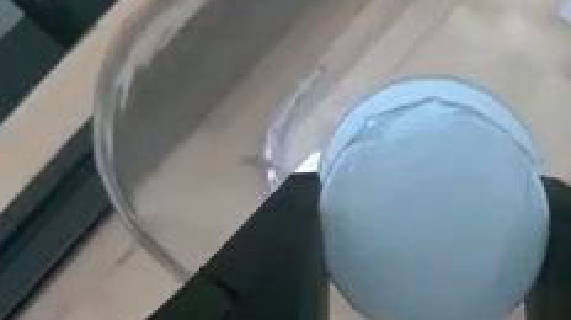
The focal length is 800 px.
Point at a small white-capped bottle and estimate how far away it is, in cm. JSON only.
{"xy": [429, 235], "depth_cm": 9.2}
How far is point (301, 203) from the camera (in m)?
0.09
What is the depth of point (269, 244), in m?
0.08
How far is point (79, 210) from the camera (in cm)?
23.8
